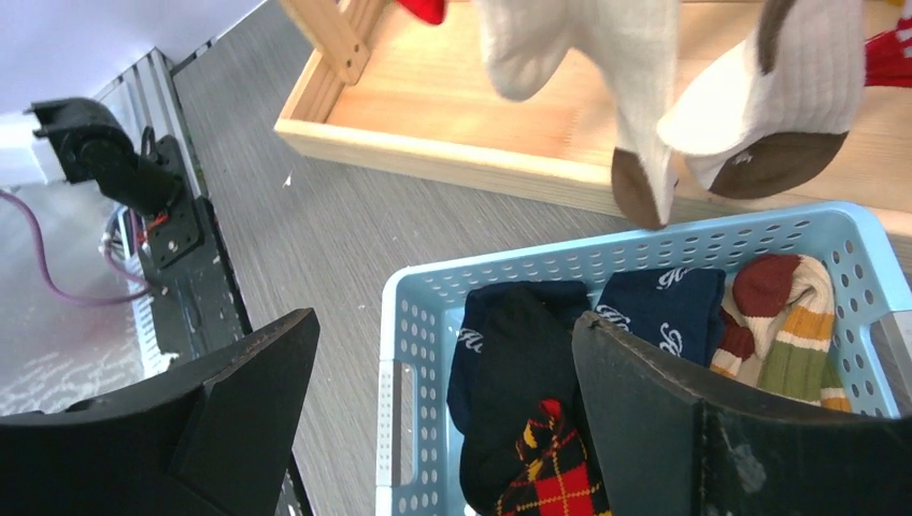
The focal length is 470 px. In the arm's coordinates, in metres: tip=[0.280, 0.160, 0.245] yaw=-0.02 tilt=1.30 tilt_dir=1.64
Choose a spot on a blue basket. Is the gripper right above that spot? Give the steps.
Blue basket: at (830, 231)
Going straight down, the gripper lands at: (529, 394)
Offset right in the picture ≈ 0.183 m
Offset up in the picture ≈ 0.078 m
Picture right, in the arm's axes = (cos(yaw), sin(yaw)) = (cos(-0.02), sin(-0.02)) = (1.000, -0.020)
Picture up, in the arm's axes = (-sin(yaw), cos(yaw)) = (0.020, 1.000)
Move = offset right · picture right + offset up · picture up = 0.183 · (1.000, -0.020) + 0.078 · (0.020, 1.000) = (0.185, 0.074) m
New position = tip + move = (0.280, 0.160) + (0.185, 0.074) = (0.465, 0.234) m
Length of the move = √(0.185² + 0.074²) = 0.199 m
Lined up (within 0.02 m)? 0.199 ≥ 0.02, so no
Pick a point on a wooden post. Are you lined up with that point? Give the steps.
Wooden post: at (324, 31)
Going straight down, the gripper lands at: (529, 394)
Offset right in the picture ≈ -0.175 m
Offset up in the picture ≈ 0.361 m
Picture right, in the arm's axes = (cos(yaw), sin(yaw)) = (cos(-0.02), sin(-0.02)) = (1.000, -0.020)
Picture up, in the arm's axes = (-sin(yaw), cos(yaw)) = (0.020, 1.000)
Move = offset right · picture right + offset up · picture up = -0.175 · (1.000, -0.020) + 0.361 · (0.020, 1.000) = (-0.168, 0.364) m
New position = tip + move = (0.280, 0.160) + (-0.168, 0.364) = (0.112, 0.524) m
Length of the move = √((-0.168)² + 0.364²) = 0.401 m
Lined up (within 0.02 m)? 0.401 ≥ 0.02, so no
